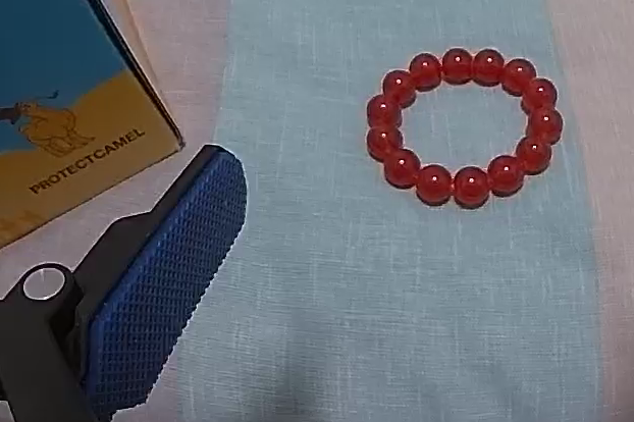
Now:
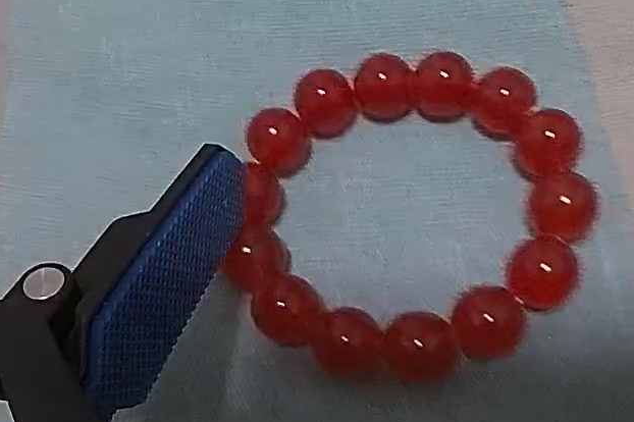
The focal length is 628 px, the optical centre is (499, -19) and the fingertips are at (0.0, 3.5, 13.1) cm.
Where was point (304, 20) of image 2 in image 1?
[414, 34]
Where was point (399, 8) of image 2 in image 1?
[466, 30]
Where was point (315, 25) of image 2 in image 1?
[421, 37]
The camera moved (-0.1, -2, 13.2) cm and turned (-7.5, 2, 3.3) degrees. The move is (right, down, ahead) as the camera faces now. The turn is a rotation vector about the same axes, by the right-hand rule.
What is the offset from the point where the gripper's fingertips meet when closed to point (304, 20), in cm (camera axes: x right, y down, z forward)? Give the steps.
In image 1: (414, 34)
Lens distortion: too large to triangulate
Depth: about 13.9 cm
Right of the camera: about -4.5 cm
Down from the camera: about 0.9 cm
From the fingertips = (right, down, depth) - fingertips = (-4.5, 0.9, 13.9) - (0.0, 3.5, 13.1) = (-4.5, -2.6, 0.8) cm
Would the fingertips close on that exact spot? no
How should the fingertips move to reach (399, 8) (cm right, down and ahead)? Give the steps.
In image 1: (466, 30)
Lens distortion: small
With the camera's turn undone = (466, 30) rotated by (7.5, -2, -3.3) degrees = (445, -50)
Parallax in y = -50 - 8 = -58 px
Pixels from centre = -50 - (-19) = -31 px
Depth = (focal length * move down - pixels from centre * move ahead) / parallax = (628 * (-2) - (-31) * 13.2) / (-58) = (-1256 - (-409.2)) / (-58) = -846.8 / (-58) = 14.6 cm
Right of the camera = (x - centre x) * depth / focal length = (399 - 499) * 14.6 / 628 = -2.3 cm
Down from the camera = (y - centre y) * depth / focal length = (8 - (-19)) * 14.6 / 628 = 0.6 cm
From the fingertips = (right, down, depth) - fingertips = (-2.3, 0.6, 14.6) - (0.0, 3.5, 13.1) = (-2.3, -2.9, 1.5) cm
Would the fingertips close on that exact spot? no
